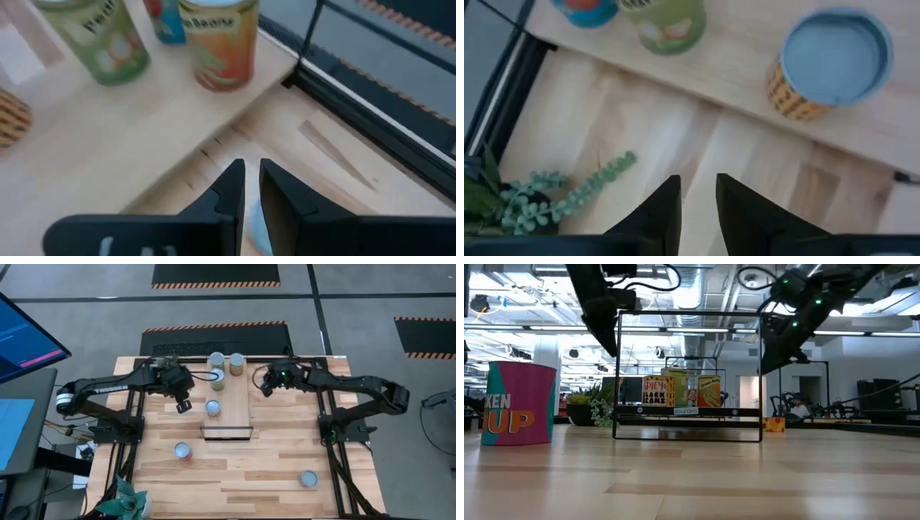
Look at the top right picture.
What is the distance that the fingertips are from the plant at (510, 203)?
20.0 cm
